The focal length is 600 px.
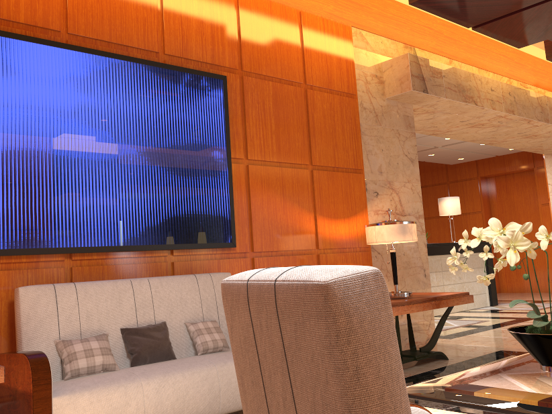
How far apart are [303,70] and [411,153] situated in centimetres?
185

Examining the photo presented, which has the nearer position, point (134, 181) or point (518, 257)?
point (518, 257)

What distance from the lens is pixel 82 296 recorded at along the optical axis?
3.73 meters

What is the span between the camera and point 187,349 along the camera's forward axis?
411 cm

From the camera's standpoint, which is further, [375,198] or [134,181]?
[375,198]

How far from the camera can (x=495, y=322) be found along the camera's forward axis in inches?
327

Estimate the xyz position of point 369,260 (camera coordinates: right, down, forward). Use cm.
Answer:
(95, 54, 607)

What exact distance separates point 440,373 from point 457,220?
9.83 meters

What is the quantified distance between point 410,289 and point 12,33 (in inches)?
184

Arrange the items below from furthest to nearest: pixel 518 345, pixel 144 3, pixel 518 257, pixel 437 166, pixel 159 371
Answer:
pixel 437 166, pixel 518 345, pixel 144 3, pixel 159 371, pixel 518 257

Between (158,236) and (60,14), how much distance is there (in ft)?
5.68

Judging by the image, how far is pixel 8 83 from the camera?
3762mm

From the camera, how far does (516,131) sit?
29.8 ft

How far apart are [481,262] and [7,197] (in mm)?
8887

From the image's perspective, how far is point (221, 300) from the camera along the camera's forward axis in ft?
14.4

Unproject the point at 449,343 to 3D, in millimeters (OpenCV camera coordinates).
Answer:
(1899, 1489, 6641)

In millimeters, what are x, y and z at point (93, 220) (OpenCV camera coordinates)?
(-1250, 92, 4057)

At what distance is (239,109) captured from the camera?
16.8 feet

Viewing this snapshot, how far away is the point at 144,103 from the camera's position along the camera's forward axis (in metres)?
4.43

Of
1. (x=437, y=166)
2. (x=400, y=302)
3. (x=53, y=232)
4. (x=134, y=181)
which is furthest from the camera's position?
(x=437, y=166)

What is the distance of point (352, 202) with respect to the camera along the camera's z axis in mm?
5994

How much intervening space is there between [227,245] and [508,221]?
34.9 ft

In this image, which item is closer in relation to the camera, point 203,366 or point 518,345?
point 203,366
